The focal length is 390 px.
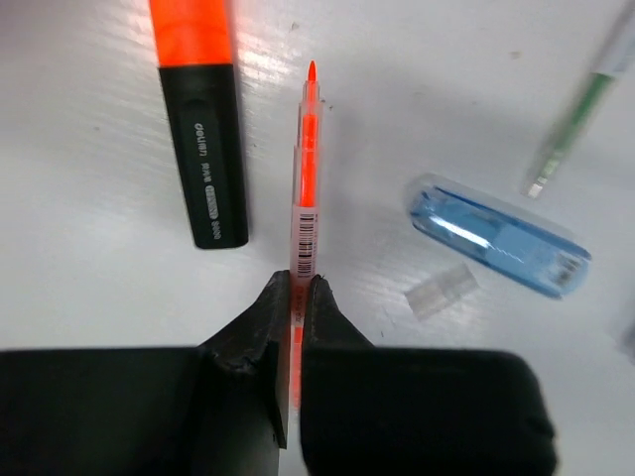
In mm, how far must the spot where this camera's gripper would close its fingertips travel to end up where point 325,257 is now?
34

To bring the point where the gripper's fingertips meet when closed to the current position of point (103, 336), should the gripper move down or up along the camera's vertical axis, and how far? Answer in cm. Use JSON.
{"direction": "down", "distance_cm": 3.1}

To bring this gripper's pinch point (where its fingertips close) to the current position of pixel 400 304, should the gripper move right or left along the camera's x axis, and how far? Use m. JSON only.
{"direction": "right", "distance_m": 0.046}

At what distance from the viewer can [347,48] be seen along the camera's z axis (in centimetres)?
15.1

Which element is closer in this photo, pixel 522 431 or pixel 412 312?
pixel 522 431

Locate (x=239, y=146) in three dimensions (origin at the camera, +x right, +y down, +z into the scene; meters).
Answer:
(-0.031, -0.038, 0.156)

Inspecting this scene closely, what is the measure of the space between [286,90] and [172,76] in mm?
43

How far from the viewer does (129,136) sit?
0.527ft

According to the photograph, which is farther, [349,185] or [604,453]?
[604,453]

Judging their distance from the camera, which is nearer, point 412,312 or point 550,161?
point 550,161

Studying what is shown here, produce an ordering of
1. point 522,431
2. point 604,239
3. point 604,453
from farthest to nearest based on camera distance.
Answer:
point 604,453 > point 604,239 > point 522,431

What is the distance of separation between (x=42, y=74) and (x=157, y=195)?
6.2 cm

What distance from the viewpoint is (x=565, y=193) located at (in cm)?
17.3

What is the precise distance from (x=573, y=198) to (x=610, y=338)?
0.271 feet

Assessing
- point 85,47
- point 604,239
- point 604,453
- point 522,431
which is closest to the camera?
point 522,431

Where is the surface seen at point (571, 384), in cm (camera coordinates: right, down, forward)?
(13.8, 7.7, 20.9)

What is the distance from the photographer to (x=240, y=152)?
0.516 ft

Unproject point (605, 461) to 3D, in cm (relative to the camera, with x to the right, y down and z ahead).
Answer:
(17.1, 13.0, 22.9)

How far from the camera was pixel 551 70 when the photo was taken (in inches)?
6.14

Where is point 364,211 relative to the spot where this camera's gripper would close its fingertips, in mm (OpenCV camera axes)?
(27, -30, 24)

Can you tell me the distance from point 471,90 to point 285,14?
0.262 feet

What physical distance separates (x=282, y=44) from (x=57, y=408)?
0.492ft

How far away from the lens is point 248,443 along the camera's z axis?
6.2cm

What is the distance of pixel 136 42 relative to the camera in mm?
149

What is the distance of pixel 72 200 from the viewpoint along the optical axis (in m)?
0.169

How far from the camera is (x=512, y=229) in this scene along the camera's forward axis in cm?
16.7

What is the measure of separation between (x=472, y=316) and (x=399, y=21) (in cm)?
13.8
